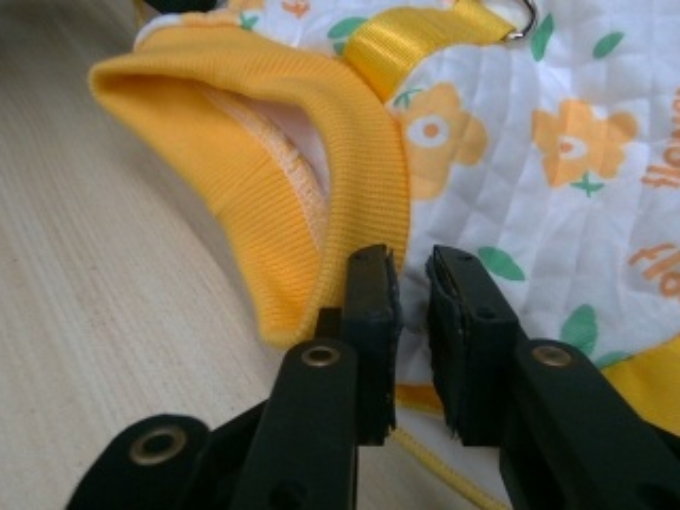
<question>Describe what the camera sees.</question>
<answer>A black two-jaw gripper is over a white quilted fabric item with a flower print and yellow ribbed trim, lying on a light wood-look surface.</answer>
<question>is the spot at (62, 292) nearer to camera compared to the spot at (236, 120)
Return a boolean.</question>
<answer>False</answer>
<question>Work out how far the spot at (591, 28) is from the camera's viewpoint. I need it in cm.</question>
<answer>12.5 centimetres</answer>
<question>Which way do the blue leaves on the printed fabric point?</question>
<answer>The leaves are green, not blue, and point various ways.</answer>
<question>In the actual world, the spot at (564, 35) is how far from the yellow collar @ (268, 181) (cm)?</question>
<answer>9.6 centimetres</answer>
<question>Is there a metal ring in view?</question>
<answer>Yes, part of a metal ring shows at the top edge.</answer>
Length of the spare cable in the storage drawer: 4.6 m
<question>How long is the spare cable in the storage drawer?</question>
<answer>The spare cable in the storage drawer is 4.6 m long.</answer>
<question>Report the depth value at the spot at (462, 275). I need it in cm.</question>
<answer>8.1 centimetres</answer>
